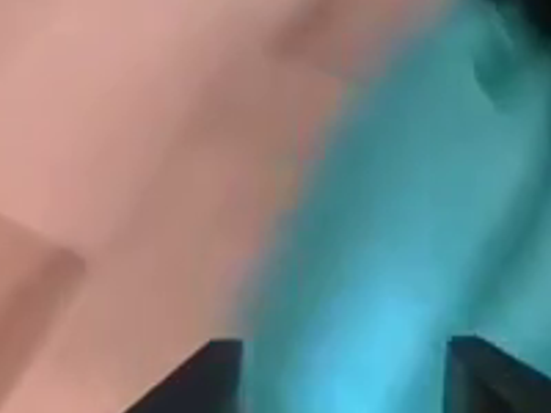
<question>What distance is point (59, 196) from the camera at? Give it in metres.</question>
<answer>0.186 metres</answer>
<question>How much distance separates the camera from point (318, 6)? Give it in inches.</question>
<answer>8.9 inches</answer>
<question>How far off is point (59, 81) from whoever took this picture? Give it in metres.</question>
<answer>0.201 metres</answer>
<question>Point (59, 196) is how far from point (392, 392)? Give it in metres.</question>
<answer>0.078 metres</answer>
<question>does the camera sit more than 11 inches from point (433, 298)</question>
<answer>No</answer>
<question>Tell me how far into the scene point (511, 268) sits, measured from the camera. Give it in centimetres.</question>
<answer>18.8 centimetres</answer>
